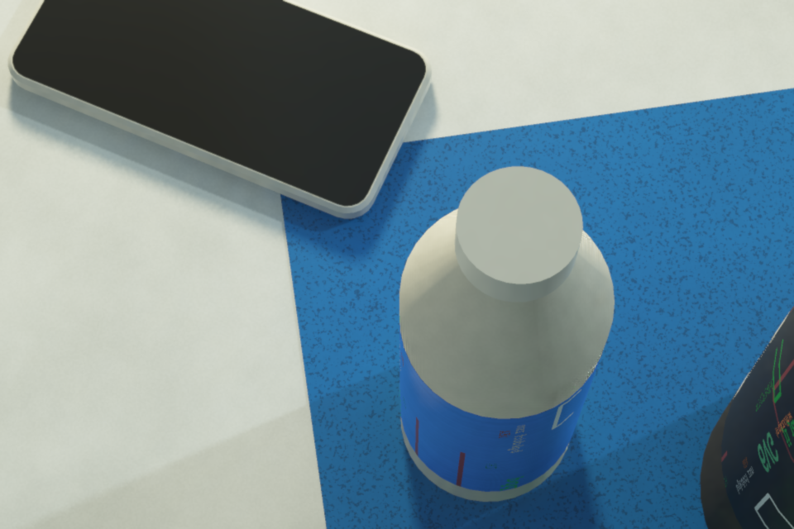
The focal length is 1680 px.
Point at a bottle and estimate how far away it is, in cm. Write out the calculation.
Pixel: (500, 335)
Endpoints: (399, 333), (608, 333)
Size in pixels = 608 − 399 = 209 px
Physical size ≈ 5.5 cm
Depth = focal length × physical size / size in pixels = 1680 × 5.5 / 209 = 44.2 cm
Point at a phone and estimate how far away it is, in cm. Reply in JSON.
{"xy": [236, 88], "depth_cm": 59.2}
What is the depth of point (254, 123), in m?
0.587
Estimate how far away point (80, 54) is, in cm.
59.6
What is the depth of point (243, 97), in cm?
59.0
